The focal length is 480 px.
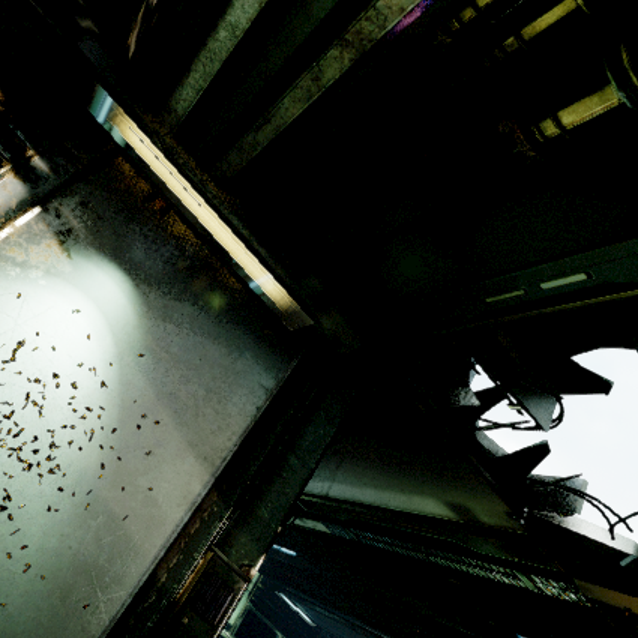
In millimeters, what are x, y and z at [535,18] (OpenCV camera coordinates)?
(628, -896, 1474)

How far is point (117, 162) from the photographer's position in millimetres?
2452

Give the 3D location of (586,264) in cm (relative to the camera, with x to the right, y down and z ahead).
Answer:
(114, -24, 225)

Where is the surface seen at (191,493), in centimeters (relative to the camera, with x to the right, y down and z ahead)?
(-65, 86, 239)

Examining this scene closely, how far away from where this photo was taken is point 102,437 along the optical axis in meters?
2.17

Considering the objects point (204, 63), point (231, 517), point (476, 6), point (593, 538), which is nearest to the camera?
point (476, 6)

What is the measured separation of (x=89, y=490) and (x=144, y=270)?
3.57 ft

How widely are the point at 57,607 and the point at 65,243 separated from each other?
5.25 feet

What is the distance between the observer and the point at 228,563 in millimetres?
2444

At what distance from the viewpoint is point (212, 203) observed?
240 centimetres

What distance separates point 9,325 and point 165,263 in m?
0.83

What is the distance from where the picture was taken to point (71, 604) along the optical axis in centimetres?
198

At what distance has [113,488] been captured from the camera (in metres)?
2.16

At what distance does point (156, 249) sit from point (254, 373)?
0.88 meters

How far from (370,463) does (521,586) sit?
1.84m

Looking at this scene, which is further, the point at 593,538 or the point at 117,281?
the point at 593,538

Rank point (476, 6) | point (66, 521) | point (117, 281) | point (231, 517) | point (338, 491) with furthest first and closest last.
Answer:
1. point (338, 491)
2. point (231, 517)
3. point (117, 281)
4. point (66, 521)
5. point (476, 6)

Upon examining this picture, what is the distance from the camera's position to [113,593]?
2.09 m

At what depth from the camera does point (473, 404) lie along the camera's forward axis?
3.55 metres

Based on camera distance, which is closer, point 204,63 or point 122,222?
point 204,63

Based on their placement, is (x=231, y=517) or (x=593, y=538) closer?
(x=231, y=517)

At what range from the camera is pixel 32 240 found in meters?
2.12

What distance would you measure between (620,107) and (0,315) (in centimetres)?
240
